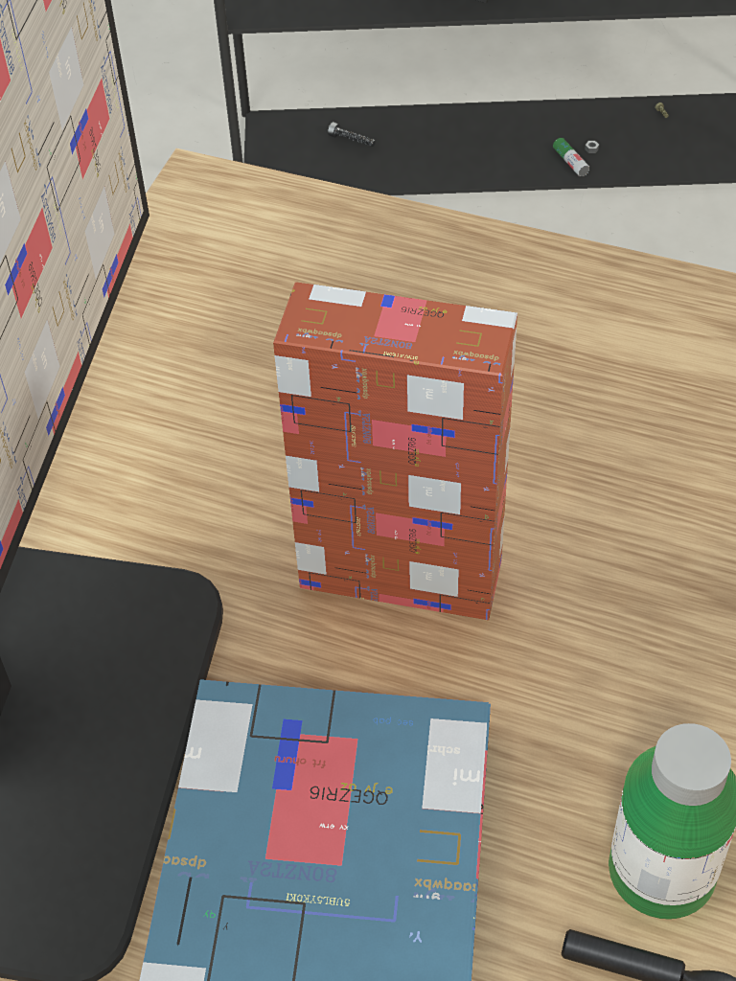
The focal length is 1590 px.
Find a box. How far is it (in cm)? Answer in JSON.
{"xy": [397, 444], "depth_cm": 70.5}
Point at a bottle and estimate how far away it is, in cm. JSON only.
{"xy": [675, 823], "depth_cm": 64.0}
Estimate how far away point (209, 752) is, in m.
0.728
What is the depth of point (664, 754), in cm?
63.4
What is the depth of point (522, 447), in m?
0.868
